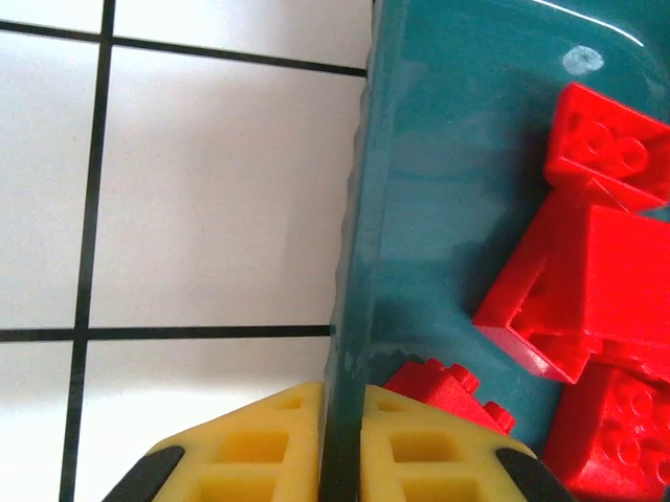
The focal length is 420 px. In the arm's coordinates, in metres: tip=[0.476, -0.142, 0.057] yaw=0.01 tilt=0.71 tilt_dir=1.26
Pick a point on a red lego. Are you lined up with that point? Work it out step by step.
Red lego: pixel (608, 445)
Where the gripper would land if lowered straight down: (302, 384)
Offset right in the picture ≈ 0.092 m
Offset up in the picture ≈ -0.018 m
Picture right, in the arm's axes = (cos(yaw), sin(yaw)) = (cos(0.01), sin(0.01)) = (1.000, 0.010)
Picture up, in the arm's axes = (-sin(yaw), cos(yaw)) = (-0.010, 1.000)
Move = offset right × picture right + offset up × picture up = 0.092 × (1.000, 0.010) + (-0.018) × (-0.010, 1.000) = (0.092, -0.017) m
New position = tip + move = (0.476, -0.142) + (0.092, -0.017) = (0.568, -0.159) m
Distance to move = √(0.092² + (-0.017)²) = 0.094 m
Lined up (within 0.02 m)? 0.094 ≥ 0.02, so no
